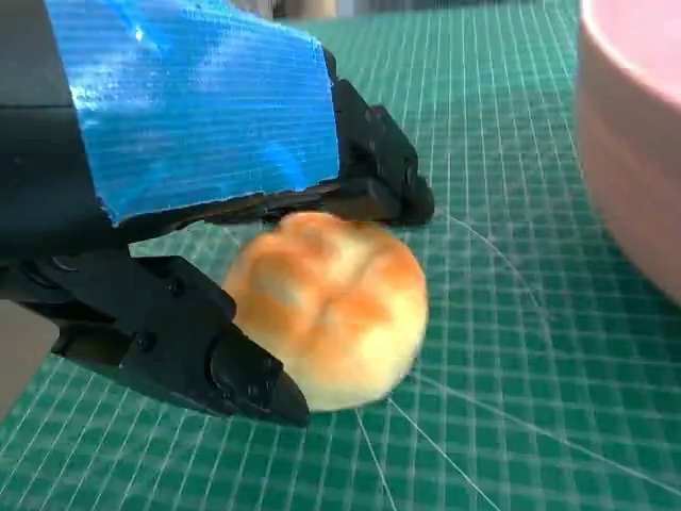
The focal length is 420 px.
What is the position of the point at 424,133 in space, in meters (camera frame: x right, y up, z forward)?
(0.052, 0.076, 0.255)

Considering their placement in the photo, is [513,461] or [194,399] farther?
[513,461]

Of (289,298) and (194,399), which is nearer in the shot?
(194,399)

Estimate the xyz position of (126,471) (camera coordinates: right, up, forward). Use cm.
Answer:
(-7.5, -7.5, 14.6)

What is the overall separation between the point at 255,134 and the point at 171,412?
0.422 feet

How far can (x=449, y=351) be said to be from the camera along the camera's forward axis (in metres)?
0.16

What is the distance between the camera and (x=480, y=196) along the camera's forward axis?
21.2cm

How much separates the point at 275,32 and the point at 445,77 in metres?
0.26

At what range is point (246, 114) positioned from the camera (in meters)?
0.07

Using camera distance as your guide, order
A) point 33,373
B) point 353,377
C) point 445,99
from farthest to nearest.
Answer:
point 445,99 > point 33,373 > point 353,377

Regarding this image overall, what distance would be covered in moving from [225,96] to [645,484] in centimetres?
15.3

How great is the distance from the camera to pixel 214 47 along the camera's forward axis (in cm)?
6.3

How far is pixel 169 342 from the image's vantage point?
8.0 centimetres

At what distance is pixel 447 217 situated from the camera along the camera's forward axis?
205 millimetres

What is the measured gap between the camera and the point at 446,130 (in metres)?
0.25

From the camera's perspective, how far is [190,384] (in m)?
0.08

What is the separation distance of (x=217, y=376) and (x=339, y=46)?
33.9cm
